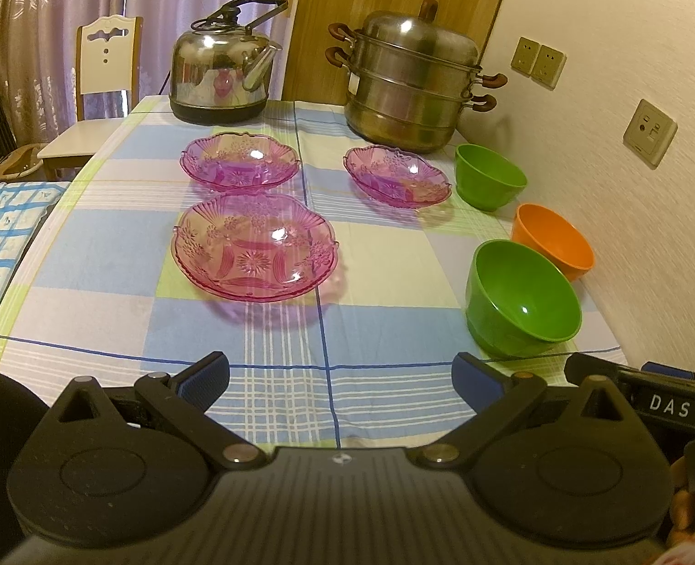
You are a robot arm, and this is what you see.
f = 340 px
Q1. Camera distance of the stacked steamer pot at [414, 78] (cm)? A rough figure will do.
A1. 55 cm.

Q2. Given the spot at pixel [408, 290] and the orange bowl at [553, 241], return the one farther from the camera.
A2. The orange bowl at [553, 241].

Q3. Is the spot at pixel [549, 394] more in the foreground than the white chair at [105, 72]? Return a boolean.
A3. True

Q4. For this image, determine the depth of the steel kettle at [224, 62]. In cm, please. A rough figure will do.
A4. 52 cm.

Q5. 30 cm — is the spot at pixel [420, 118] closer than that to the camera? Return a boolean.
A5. False

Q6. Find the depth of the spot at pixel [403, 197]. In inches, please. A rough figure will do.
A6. 21 in.

